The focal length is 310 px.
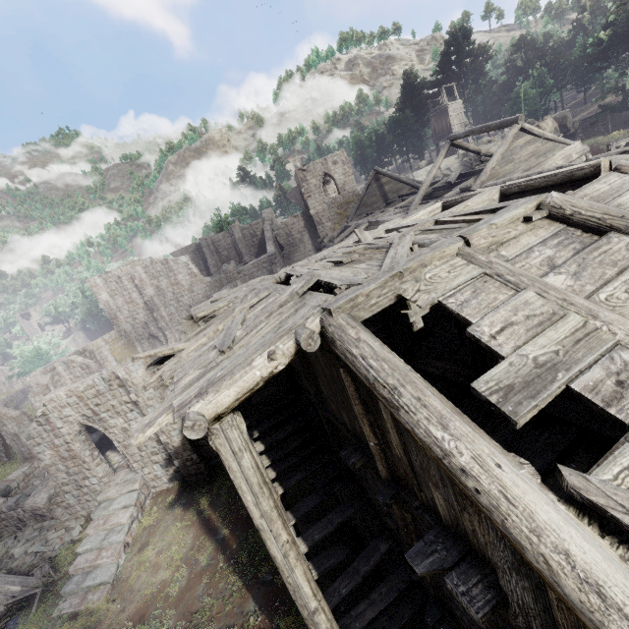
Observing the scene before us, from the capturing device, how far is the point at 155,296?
3456 centimetres

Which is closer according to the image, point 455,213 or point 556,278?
point 556,278

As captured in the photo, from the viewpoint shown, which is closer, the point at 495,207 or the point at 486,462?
the point at 486,462

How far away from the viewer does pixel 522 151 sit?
53.4 feet

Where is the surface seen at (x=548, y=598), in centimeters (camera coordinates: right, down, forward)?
(213, 257, 285)

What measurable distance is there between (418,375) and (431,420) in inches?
22.2

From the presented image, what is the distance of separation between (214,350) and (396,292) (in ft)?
10.8

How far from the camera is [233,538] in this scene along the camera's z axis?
13.7 m

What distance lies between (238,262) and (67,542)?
32706mm

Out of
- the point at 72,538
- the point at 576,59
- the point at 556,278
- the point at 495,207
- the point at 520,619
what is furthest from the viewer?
the point at 576,59

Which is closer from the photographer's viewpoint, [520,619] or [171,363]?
[520,619]

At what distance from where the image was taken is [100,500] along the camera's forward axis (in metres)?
17.0

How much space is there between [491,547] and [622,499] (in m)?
1.24

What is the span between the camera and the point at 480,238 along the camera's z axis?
516 cm

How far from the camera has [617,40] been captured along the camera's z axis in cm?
4034

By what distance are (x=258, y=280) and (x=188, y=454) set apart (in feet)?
37.1

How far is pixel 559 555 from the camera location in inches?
94.3

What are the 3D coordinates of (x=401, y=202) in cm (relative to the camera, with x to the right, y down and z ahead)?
(692, -887, 2502)

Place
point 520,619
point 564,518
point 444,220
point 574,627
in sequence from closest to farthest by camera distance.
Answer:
point 564,518, point 574,627, point 520,619, point 444,220

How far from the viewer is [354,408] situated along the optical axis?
5516mm

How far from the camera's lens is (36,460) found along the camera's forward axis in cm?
2256

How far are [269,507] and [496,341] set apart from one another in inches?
156

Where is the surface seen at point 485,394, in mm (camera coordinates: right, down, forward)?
(1874, 880, 3457)
